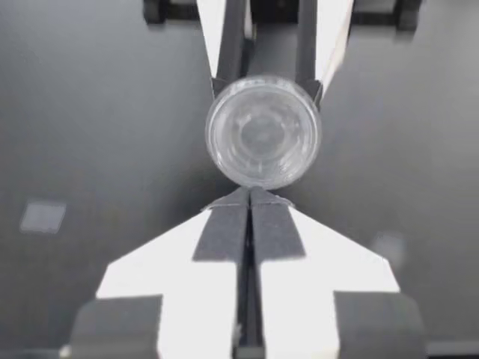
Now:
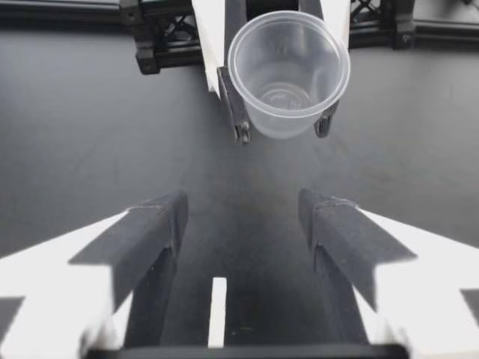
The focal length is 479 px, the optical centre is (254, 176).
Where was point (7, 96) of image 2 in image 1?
out of view
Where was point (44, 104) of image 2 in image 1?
[37, 31]
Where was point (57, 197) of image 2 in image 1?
[48, 143]
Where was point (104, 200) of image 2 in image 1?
[100, 149]
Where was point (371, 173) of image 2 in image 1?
[395, 138]
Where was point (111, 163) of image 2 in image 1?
[109, 106]
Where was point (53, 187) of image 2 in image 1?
[44, 130]
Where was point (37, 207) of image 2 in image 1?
[25, 153]
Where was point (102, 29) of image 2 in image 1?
out of view
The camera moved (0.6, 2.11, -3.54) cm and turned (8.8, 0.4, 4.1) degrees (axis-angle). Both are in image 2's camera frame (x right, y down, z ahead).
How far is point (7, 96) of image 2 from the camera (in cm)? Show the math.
In image 1: out of view, so can't triangulate
Depth ≈ 43.8 cm
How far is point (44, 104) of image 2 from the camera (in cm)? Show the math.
In image 1: (37, 31)
Lens distortion: small
With the camera's turn undone = (37, 31) rotated by (-8.8, -0.4, -4.1) degrees = (33, 123)
Parallax in y = 123 - 104 = 19 px
Pixels from centre = 123 - 176 = -53 px
Depth = (focal length * move down - pixels from centre * move ahead) / parallax = (479 * 2.11 - (-53) * (-3.54)) / 19 = (1010.69 - 187.62) / 19 = 823.07 / 19 = 43.3 cm
